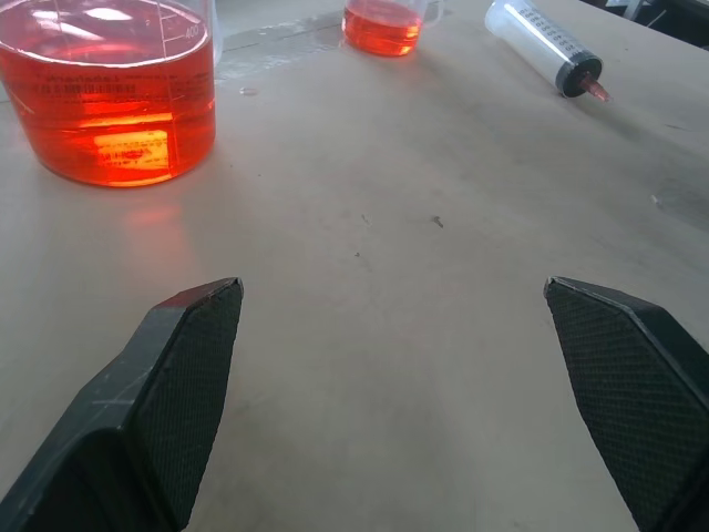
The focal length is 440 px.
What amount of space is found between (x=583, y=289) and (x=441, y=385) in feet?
0.20

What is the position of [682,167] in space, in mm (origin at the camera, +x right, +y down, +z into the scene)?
(206, -64, 276)

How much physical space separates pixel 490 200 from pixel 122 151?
6.44 inches

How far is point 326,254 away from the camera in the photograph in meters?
0.17

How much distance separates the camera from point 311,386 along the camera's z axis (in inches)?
5.16

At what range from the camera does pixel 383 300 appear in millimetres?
160

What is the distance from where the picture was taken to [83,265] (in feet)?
0.49

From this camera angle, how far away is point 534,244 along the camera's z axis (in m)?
0.20

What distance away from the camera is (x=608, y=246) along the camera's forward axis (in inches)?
8.16

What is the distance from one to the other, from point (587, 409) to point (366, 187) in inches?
5.62

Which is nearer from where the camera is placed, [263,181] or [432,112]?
[263,181]

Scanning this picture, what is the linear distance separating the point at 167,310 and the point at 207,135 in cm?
14.3

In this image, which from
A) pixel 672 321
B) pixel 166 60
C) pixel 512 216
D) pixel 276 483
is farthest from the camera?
pixel 512 216

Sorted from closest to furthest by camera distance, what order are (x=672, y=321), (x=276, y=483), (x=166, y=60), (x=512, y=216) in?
(x=672, y=321)
(x=276, y=483)
(x=166, y=60)
(x=512, y=216)

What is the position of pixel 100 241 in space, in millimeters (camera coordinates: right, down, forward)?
(-92, -10, 159)

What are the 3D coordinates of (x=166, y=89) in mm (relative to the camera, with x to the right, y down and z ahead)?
(-71, -68, 166)

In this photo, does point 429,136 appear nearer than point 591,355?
No

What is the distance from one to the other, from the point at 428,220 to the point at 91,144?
0.14m

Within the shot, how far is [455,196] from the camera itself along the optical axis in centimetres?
21.3

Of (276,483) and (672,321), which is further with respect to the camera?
(276,483)

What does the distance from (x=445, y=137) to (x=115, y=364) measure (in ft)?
0.74

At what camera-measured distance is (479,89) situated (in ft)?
1.01

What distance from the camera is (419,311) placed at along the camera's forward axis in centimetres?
15.9
